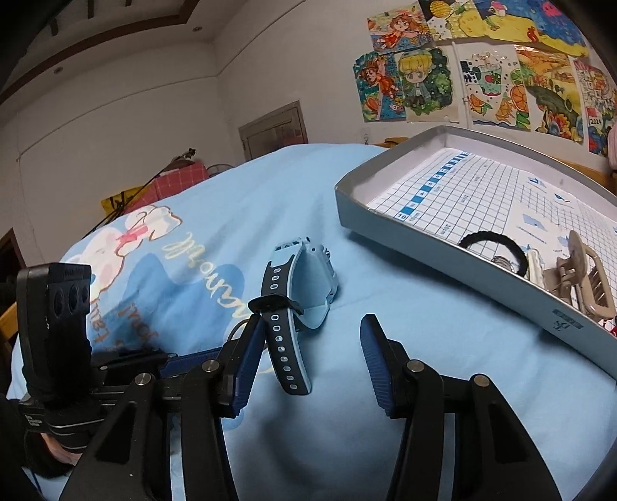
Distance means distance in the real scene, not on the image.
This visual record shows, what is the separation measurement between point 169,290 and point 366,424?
184mm

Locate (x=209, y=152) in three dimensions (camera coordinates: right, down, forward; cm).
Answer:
(-98.5, -106.5, 200.7)

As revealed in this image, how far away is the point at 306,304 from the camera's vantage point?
15.6 centimetres

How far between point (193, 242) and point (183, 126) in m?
2.262

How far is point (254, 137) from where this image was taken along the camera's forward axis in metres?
1.838

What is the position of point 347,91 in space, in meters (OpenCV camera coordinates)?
(0.196, -0.893, 1.011)

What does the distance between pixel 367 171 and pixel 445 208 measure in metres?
0.079

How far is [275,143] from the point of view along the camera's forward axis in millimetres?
1673

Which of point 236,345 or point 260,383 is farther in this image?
point 260,383

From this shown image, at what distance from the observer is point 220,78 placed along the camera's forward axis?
1.766 metres

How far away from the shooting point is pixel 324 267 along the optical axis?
15.6 centimetres

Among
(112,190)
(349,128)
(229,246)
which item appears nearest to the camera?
(229,246)

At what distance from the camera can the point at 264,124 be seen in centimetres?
165.2

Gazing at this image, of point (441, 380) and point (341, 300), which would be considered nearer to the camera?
point (441, 380)

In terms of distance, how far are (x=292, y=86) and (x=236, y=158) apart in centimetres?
116.5

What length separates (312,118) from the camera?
128.4cm

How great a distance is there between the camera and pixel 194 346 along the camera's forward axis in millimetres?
150
